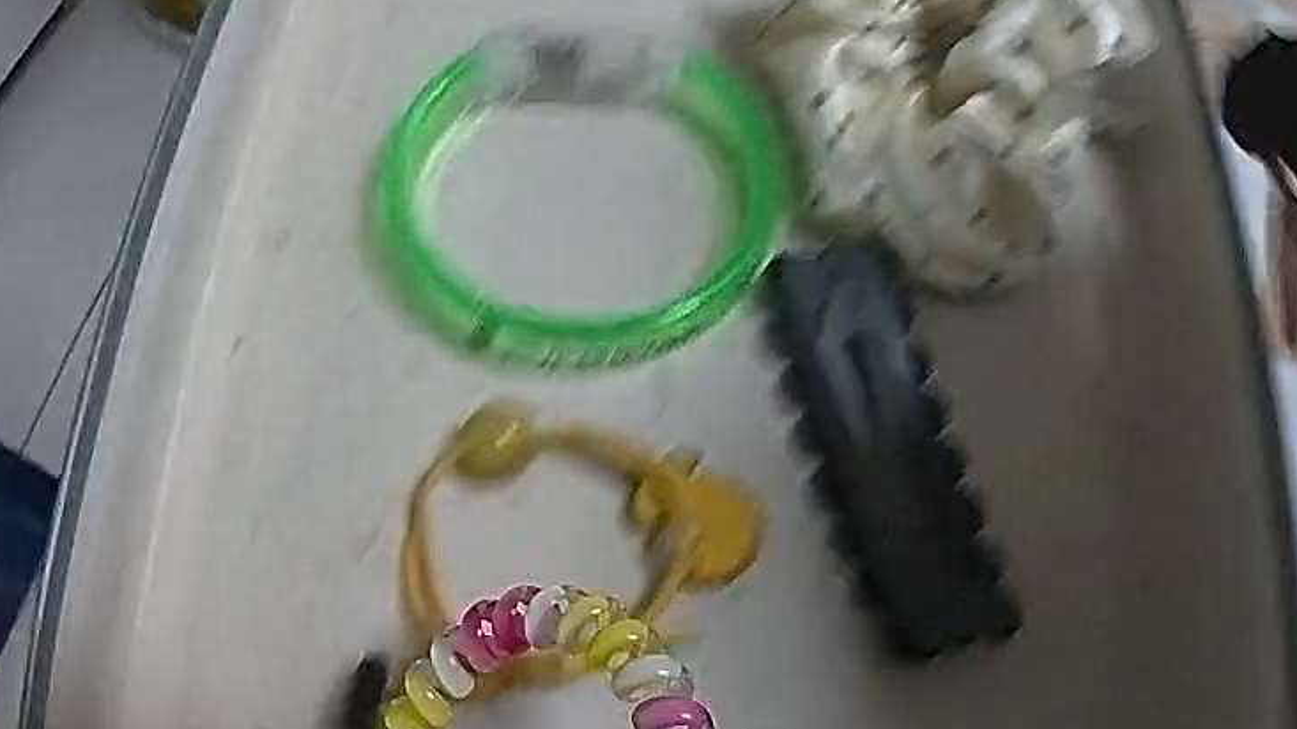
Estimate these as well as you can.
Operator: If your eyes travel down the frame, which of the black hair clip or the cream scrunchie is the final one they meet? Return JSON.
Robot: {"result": "the black hair clip"}
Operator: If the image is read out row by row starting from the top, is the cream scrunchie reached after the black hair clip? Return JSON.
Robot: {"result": "no"}
